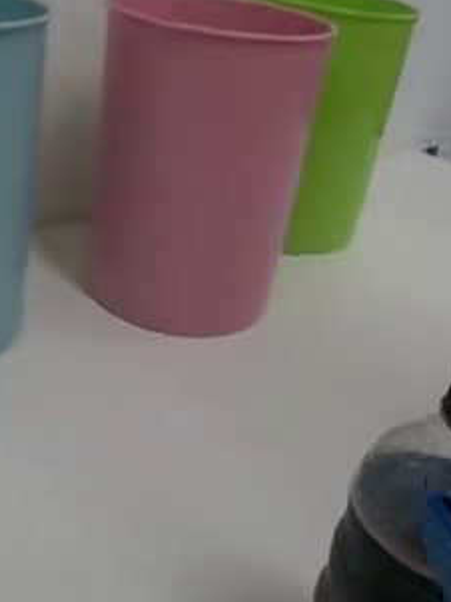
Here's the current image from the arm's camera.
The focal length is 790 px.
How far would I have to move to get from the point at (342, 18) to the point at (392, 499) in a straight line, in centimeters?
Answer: 48.5 cm.
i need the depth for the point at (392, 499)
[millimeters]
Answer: 264 mm.
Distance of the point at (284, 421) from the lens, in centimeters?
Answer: 51.6 cm.
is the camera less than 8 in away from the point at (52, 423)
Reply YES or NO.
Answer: NO.
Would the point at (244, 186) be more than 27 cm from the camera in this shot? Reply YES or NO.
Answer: YES.
